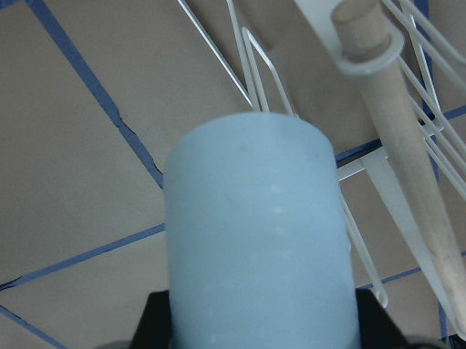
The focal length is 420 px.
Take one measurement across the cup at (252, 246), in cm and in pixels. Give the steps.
True size ≈ 6.1 cm
Opposite edges: (167, 251), (348, 241)
Apparent size = √((348 - 167)² + (251 - 241)²) = 181 px
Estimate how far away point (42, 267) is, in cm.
42.4
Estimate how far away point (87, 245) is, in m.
0.41
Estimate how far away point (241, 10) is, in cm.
28.3
